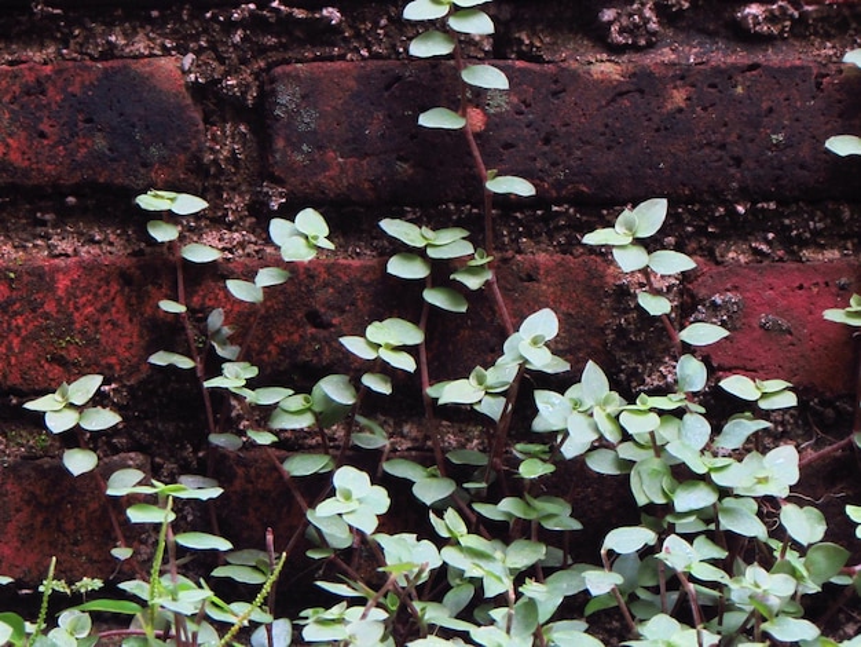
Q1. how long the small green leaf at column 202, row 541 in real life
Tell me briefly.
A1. close to 2.0 cm

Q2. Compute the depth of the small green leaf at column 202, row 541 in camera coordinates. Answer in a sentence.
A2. I'd estimate 52.6 cm.

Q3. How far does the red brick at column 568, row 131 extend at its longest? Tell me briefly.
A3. Probably 22.5 cm.

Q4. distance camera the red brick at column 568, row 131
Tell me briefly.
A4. Around 57.3 cm.

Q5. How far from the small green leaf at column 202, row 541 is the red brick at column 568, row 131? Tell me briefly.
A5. About 20.7 cm apart.

